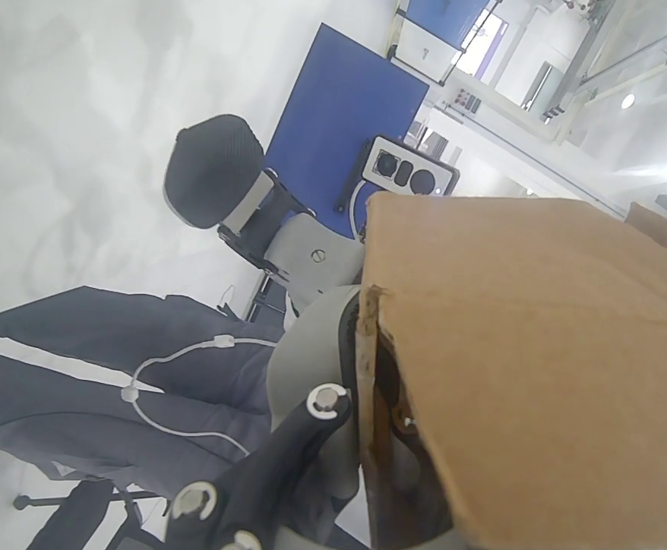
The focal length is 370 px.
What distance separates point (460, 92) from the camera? 210.1 inches
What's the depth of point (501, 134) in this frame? 209.3 inches
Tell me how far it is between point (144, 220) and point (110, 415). 21.8 inches
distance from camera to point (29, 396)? 27.8 inches
